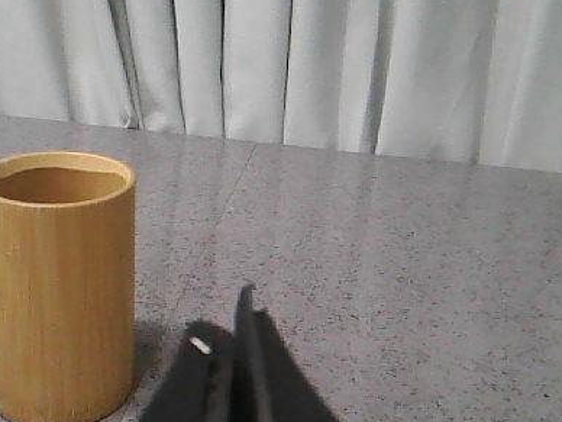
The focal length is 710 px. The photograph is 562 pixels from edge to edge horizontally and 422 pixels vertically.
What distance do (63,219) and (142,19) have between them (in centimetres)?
51.8

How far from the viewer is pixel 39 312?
35.0 centimetres

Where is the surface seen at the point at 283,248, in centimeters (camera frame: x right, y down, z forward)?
(0.2, 3.1, 59.8)

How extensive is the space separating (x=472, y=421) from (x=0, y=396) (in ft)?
0.857

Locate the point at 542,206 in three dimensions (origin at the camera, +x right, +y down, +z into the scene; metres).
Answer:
(0.253, -0.005, 0.726)

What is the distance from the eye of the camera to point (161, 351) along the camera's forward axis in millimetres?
452

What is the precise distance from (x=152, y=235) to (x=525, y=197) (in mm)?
382

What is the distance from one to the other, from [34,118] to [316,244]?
1.472 ft

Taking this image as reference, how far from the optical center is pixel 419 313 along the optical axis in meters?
0.519

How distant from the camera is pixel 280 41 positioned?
0.796 m

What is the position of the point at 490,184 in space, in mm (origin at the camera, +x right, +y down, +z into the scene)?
(217, -28, 771)

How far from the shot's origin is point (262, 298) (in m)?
0.522

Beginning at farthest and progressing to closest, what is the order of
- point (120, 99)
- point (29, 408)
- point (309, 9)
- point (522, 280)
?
1. point (120, 99)
2. point (309, 9)
3. point (522, 280)
4. point (29, 408)

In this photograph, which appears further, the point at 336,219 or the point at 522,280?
the point at 336,219

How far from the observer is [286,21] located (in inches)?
31.02

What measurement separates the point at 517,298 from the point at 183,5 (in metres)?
0.475

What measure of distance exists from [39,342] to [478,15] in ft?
1.983

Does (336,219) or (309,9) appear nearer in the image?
(336,219)

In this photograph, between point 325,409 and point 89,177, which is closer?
point 325,409

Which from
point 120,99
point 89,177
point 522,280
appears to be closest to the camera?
point 89,177

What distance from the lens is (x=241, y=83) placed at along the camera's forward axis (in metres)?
0.822

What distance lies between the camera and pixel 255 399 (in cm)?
8.8

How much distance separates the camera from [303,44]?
31.20 inches
